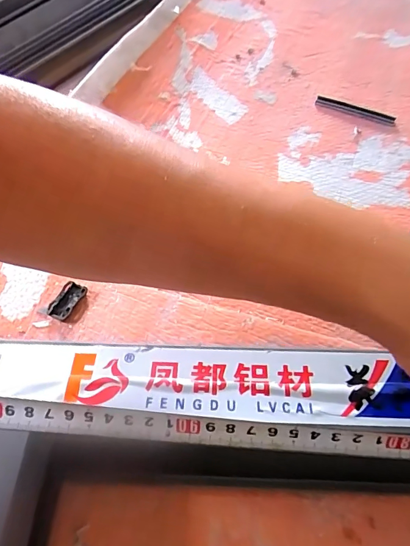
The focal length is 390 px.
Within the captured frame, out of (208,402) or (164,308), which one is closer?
(208,402)

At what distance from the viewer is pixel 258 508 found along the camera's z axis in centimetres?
23.6

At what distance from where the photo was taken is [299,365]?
209 millimetres

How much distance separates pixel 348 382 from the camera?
0.20m

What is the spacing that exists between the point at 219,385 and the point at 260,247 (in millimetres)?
97

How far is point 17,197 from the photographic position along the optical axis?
152 millimetres

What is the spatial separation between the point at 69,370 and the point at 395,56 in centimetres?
55.8

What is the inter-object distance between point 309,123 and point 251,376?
35.2cm

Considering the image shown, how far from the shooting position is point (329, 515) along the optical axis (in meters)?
0.23

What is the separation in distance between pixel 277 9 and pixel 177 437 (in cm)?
63.5

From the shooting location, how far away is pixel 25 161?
147mm

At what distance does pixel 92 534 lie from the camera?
0.23 metres

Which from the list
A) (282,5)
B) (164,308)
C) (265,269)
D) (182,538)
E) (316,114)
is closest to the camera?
(265,269)

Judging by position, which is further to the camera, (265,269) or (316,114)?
(316,114)

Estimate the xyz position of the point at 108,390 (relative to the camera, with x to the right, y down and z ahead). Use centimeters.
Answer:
(-5.0, 6.1, 20.3)

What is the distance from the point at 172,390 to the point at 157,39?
47.0 centimetres

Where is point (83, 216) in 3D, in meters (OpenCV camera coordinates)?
(-0.047, -0.022, 0.153)

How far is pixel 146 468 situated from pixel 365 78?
49.7cm

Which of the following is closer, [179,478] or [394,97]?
[179,478]

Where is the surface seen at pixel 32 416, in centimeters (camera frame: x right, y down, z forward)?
(-8.5, 7.1, 19.4)

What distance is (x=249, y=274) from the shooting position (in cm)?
14.3

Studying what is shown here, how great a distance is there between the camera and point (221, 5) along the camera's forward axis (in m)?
0.59

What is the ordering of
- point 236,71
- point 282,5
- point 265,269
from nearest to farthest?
point 265,269 → point 236,71 → point 282,5
